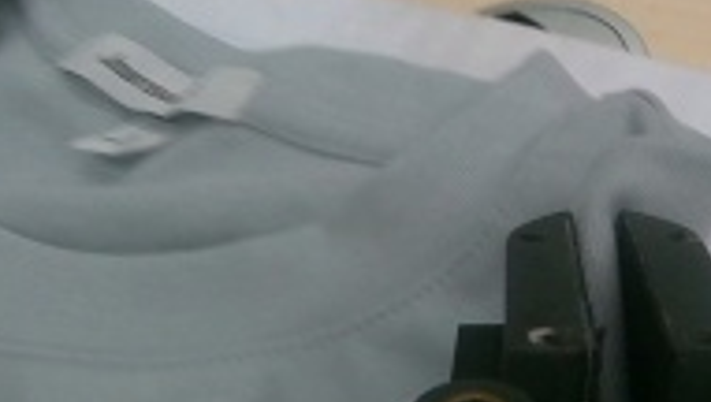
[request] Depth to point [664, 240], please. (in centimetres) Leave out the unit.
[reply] 8.9
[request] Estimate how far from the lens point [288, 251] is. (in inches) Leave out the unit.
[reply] 4.8
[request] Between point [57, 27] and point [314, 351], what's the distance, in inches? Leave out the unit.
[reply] 5.3
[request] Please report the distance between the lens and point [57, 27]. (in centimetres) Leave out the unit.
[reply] 21.1
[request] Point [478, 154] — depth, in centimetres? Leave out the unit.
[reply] 11.8
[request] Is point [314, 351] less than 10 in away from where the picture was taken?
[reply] yes
